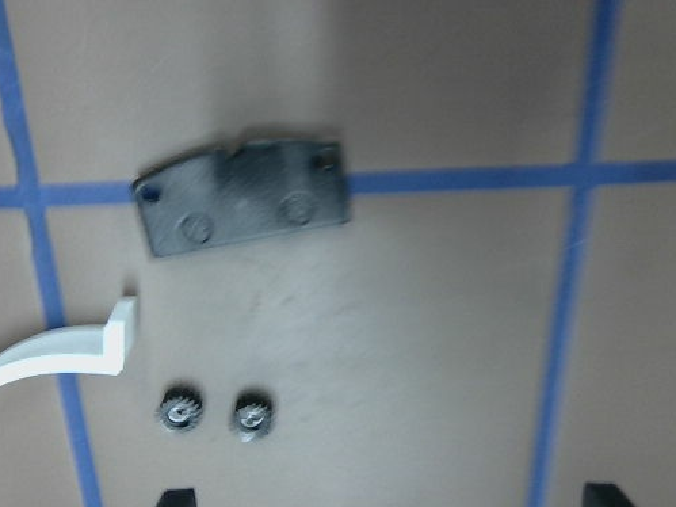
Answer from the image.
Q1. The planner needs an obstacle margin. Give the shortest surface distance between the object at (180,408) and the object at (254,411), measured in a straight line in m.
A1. Around 0.016 metres

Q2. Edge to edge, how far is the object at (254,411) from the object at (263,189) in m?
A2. Around 0.084 metres

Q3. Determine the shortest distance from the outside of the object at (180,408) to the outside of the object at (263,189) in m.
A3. Around 0.076 metres

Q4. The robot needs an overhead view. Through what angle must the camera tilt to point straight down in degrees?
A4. Around 21°

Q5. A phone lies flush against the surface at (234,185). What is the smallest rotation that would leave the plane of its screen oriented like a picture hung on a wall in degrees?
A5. Around 87°

